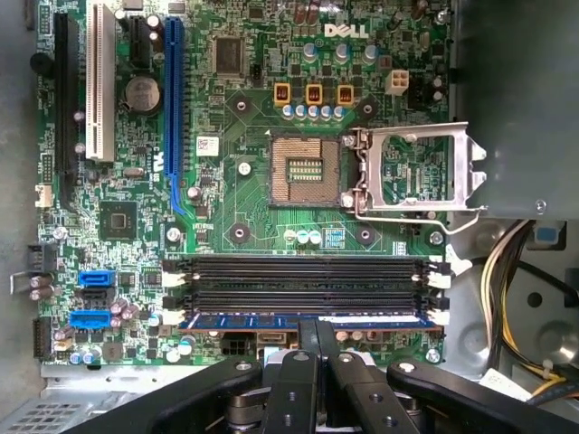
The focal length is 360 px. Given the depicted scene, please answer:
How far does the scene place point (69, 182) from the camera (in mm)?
200

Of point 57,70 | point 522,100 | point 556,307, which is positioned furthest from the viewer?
point 556,307

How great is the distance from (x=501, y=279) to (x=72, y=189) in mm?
265

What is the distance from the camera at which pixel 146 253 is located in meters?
0.213

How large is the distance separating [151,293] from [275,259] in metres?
0.078

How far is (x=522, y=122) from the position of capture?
162 mm

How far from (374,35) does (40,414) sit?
29.0 centimetres

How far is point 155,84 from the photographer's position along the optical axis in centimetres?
20.4

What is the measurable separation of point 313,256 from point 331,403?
11.0 cm

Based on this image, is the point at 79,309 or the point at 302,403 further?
the point at 79,309

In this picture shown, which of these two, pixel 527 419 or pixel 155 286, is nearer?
pixel 527 419

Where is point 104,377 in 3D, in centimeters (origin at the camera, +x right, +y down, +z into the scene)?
(-11.8, 9.9, 22.4)

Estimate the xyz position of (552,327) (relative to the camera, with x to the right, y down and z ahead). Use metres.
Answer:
(0.172, 0.070, 0.231)

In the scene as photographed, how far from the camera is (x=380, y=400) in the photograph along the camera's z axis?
0.089 meters

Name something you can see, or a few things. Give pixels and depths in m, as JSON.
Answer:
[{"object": "ram", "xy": [235, 319], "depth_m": 0.198}, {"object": "open processor socket", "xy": [307, 169], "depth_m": 0.213}]

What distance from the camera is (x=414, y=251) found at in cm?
21.7

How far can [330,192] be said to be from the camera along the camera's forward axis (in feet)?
0.698

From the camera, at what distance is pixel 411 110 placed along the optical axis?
214mm
